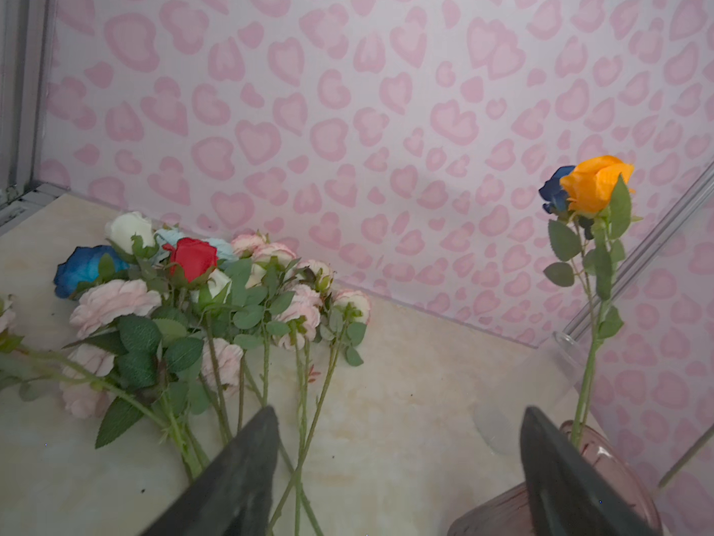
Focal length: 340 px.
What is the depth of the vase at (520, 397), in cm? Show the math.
Physical size ≈ 21.1 cm
Edge pixels: (483, 439), (573, 340)
Size in pixels = √((573 − 483)² + (439 − 340)²) = 134 px
Depth = focal length × physical size / size in pixels = 340 × 21.1 / 134 = 53.5 cm
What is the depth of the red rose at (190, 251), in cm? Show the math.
Physical size ≈ 4.7 cm
Edge pixels: (182, 238), (203, 273)
Size in pixels = √((203 − 182)² + (273 − 238)²) = 41 px
Depth = focal length × physical size / size in pixels = 340 × 4.7 / 41 = 39.0 cm
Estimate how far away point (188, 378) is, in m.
0.361
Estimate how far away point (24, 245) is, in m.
0.429
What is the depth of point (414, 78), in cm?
58.3
